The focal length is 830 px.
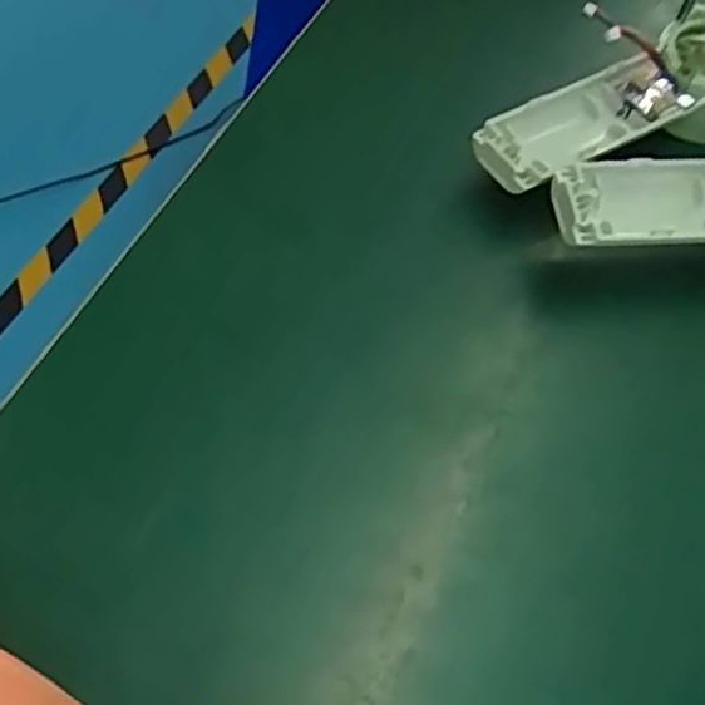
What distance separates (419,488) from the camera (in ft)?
1.072

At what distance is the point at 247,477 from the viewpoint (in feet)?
1.091

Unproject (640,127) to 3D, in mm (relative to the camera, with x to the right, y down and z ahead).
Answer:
(135, -106, 406)

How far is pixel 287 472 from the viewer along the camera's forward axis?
1.092ft

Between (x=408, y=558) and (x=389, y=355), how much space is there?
8.9 cm

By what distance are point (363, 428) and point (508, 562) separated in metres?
0.076

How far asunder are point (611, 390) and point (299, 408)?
136 millimetres

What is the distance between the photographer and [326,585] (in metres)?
0.302

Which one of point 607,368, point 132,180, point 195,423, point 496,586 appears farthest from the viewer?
point 132,180

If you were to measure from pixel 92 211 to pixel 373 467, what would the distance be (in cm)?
119.0

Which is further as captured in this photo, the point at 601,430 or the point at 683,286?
the point at 683,286

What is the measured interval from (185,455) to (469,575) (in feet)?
0.398

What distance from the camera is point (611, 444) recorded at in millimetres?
354

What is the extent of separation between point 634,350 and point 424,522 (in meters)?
0.136

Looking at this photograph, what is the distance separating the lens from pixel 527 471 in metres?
0.338

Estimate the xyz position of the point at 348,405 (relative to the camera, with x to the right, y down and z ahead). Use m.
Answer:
(-0.002, 0.022, 0.345)

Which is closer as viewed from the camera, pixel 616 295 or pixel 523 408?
pixel 523 408

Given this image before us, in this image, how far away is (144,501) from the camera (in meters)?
0.330

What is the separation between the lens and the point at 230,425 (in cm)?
34.4

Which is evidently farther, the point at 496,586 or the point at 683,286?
the point at 683,286

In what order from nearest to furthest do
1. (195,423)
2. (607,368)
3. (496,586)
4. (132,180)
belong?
1. (496,586)
2. (195,423)
3. (607,368)
4. (132,180)

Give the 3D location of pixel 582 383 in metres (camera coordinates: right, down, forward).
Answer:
(0.099, 0.014, 0.369)

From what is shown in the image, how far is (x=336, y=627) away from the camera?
0.957 feet
